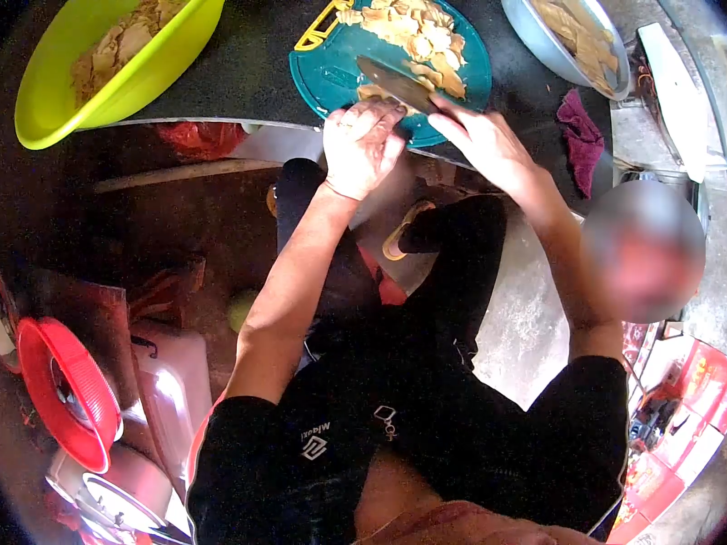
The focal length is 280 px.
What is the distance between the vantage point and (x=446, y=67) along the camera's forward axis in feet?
0.991

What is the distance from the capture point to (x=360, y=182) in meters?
0.329

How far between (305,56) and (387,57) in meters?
0.108

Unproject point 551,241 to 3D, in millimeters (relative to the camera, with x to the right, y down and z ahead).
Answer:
(208, -34, 258)

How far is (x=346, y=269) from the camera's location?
1.916 feet

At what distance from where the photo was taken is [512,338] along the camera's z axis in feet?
4.114

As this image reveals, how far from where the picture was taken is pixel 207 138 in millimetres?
556

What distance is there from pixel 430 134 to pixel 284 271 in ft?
0.841

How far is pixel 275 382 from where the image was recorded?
0.274m

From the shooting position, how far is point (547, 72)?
1.078 feet

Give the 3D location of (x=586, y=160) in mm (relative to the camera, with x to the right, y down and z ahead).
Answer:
(417, -210, 367)

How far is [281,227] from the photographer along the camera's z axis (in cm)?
52.2

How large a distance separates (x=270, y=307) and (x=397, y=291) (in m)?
0.364

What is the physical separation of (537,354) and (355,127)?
5.115 ft

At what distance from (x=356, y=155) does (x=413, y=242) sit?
2.167 feet

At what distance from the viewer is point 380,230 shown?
1026mm

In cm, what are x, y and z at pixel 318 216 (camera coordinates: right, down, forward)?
(-5.7, -7.0, 34.3)

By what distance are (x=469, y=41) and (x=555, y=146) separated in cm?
23.3
